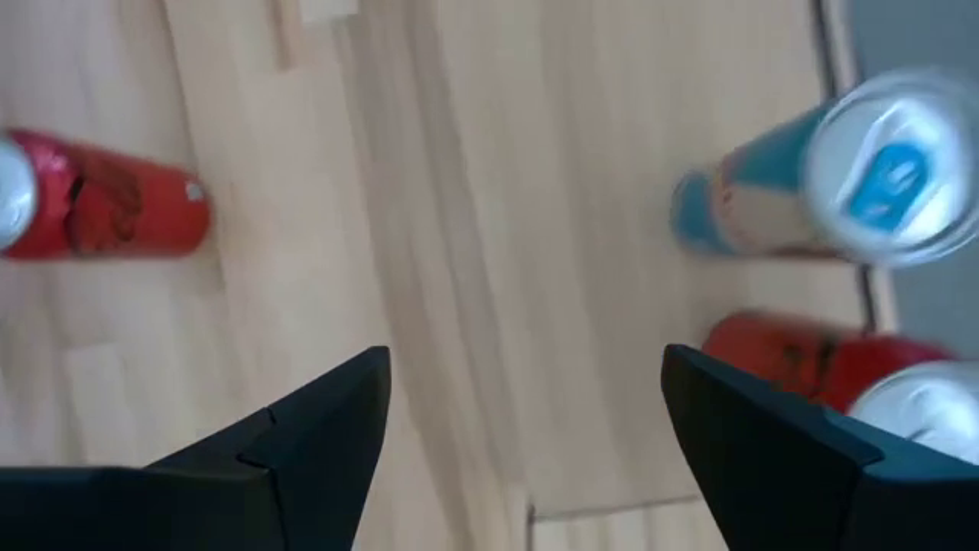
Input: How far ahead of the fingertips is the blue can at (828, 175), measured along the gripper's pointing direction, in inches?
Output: 1.8 in
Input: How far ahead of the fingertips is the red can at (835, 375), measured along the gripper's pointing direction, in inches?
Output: 1.8 in
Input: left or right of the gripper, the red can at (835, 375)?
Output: Right
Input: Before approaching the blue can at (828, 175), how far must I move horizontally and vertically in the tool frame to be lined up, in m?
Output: Right 0.086 m, then up 0.034 m
